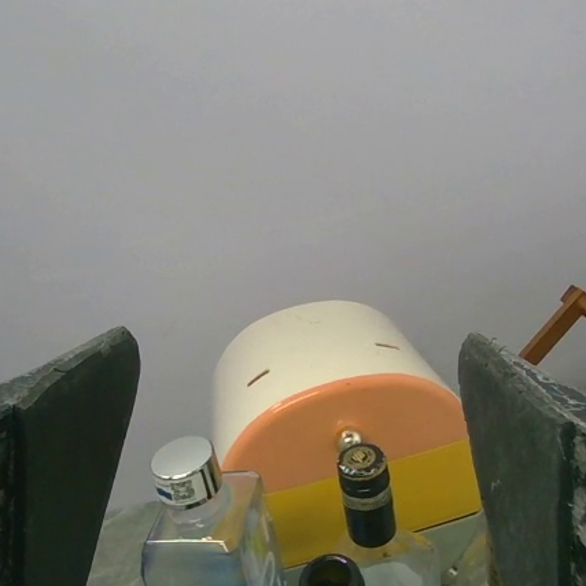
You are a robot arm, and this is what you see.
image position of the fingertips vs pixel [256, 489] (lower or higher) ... higher
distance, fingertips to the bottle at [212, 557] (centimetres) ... 20
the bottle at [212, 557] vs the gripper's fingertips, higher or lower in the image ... lower
